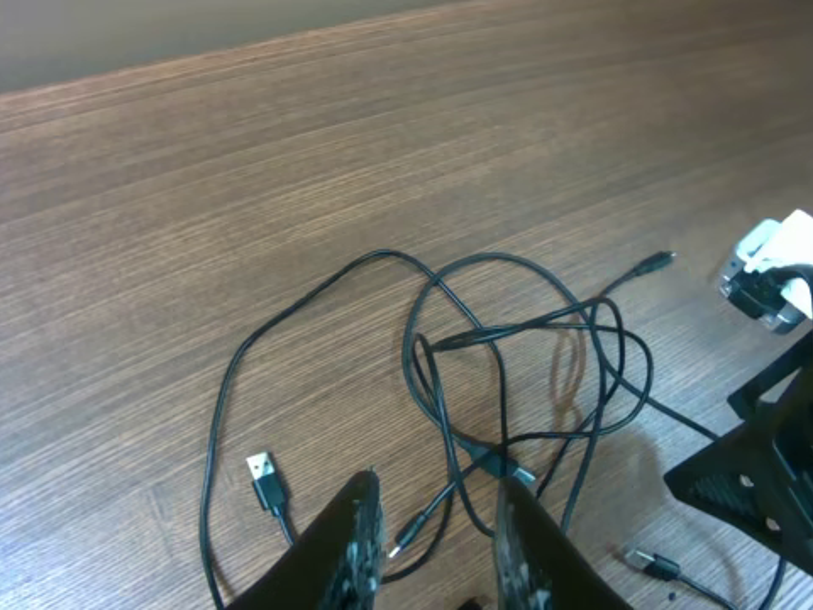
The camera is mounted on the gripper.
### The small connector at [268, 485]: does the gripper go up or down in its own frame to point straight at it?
down

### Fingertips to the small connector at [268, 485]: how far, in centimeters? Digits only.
22.9

